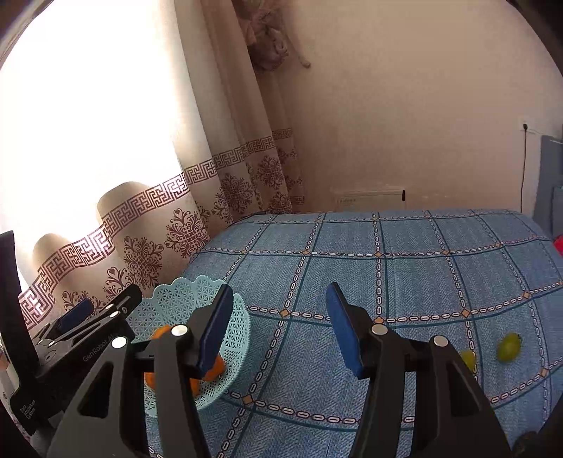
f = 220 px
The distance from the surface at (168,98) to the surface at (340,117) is 0.861 meters.
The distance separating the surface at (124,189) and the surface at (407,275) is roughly 0.575 meters.
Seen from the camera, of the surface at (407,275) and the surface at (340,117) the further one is the surface at (340,117).
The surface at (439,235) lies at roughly 0.335 meters from the camera.
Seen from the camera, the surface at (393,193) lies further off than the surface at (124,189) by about 0.688 meters.
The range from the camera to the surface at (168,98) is 0.426 meters.
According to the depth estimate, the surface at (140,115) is 0.372 meters from the camera.
